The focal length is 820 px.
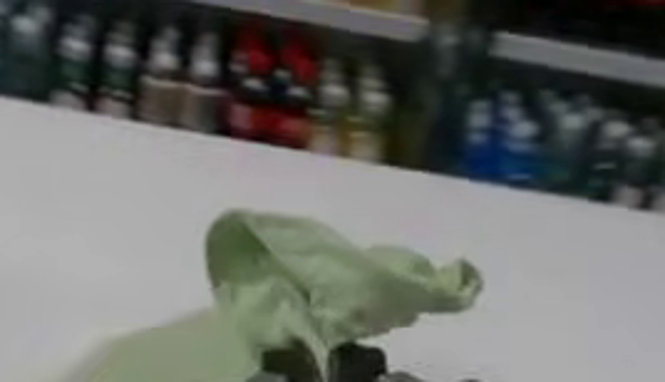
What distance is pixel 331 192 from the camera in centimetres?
59.5

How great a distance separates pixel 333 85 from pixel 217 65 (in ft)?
0.663

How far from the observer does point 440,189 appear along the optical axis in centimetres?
63.8

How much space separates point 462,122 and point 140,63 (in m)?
0.542

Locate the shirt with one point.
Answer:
[321, 281]

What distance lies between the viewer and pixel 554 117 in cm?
147.8

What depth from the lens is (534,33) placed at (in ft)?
4.441

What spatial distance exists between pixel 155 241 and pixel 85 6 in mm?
1069

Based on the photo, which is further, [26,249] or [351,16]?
[351,16]

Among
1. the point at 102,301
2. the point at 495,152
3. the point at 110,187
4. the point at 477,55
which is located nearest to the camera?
the point at 102,301

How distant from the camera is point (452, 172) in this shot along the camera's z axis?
4.630ft

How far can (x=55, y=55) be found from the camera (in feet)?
4.325

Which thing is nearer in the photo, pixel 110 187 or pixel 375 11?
pixel 110 187

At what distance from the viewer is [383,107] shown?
55.22 inches

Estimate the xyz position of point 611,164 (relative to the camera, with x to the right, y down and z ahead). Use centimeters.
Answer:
(49.1, -4.8, 149.0)

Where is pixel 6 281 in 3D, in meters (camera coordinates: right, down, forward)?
(-0.178, 0.049, 0.435)

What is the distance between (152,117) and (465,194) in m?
0.832

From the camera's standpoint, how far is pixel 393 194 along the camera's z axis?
613mm
